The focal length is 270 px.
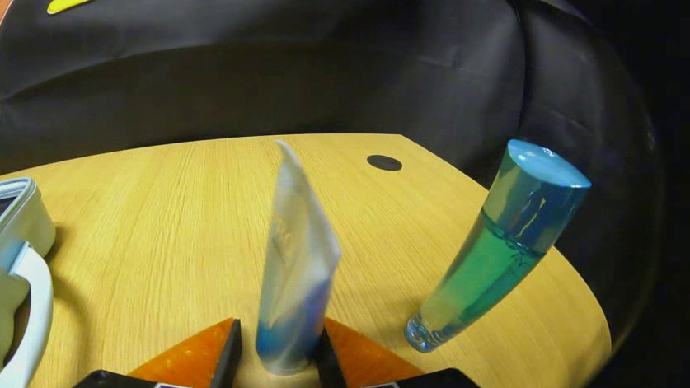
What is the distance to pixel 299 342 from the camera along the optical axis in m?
0.096

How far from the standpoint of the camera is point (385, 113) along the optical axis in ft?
1.662

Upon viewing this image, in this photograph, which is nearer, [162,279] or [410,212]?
[162,279]

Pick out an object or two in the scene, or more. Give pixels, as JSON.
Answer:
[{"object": "tube", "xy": [294, 274]}]

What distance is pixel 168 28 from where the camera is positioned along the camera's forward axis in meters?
0.250

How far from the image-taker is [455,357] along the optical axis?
5.26 inches

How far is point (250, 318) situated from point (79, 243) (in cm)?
19.1

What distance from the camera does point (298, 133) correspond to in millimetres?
463

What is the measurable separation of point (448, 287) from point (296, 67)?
1.362 ft

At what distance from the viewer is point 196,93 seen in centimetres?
33.8

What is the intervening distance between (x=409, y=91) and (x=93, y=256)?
581mm

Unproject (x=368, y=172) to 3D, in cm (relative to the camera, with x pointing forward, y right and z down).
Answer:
(35.3, 3.2, -3.3)

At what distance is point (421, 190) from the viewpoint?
33.3cm

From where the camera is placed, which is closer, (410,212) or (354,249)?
(354,249)

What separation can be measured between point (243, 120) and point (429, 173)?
0.317m

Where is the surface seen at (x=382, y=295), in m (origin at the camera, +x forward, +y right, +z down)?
(0.176, 0.031, 0.082)

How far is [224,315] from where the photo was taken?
13.5 cm

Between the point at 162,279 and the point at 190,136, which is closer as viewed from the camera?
the point at 162,279
